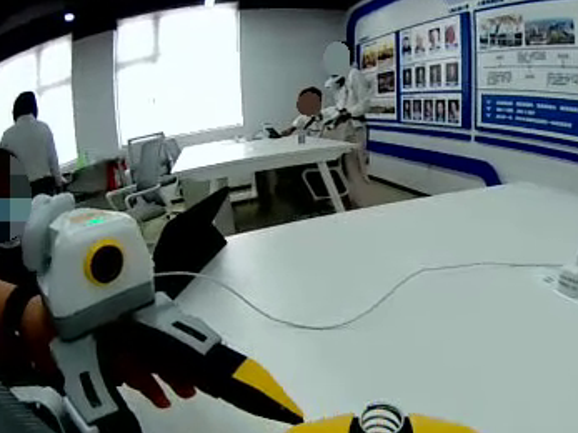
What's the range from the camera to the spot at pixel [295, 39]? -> It's about 442.4 cm away.
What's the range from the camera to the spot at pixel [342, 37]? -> It's about 457.4 cm away.
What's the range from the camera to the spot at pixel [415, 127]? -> It's about 345.9 cm away.
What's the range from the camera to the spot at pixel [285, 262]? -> It's about 58.8 cm away.
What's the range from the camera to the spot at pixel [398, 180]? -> It's about 397.2 cm away.
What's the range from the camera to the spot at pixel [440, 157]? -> It's about 315.7 cm away.
